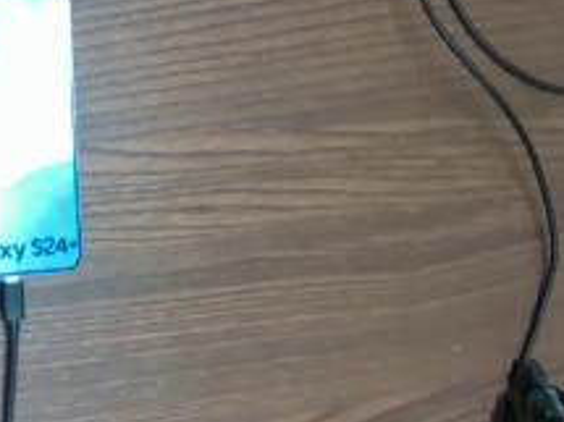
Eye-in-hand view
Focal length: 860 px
**Question:** the depth at the spot at 234,258? [cm] Roughly is fine. Return JSON.
**Answer:** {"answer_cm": 50}

**Question:** the depth at the spot at 6,32? [cm] Roughly is fine. Return JSON.
**Answer:** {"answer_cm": 42}

**Question:** the depth at the spot at 528,32? [cm] Roughly is fine. Return JSON.
**Answer:** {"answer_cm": 60}

**Question:** the depth at the spot at 436,32? [cm] Roughly is fine. Return JSON.
**Answer:** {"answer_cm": 56}

**Question:** the depth at the spot at 360,40? [cm] Roughly is fine. Return JSON.
**Answer:** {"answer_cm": 54}

**Question:** the depth at the spot at 337,129? [cm] Roughly is fine. Return JSON.
**Answer:** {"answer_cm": 53}

**Question:** What depth would a depth sensor at the camera report for the spot at 169,111? [cm] Roughly is fine. Return JSON.
**Answer:** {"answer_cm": 47}

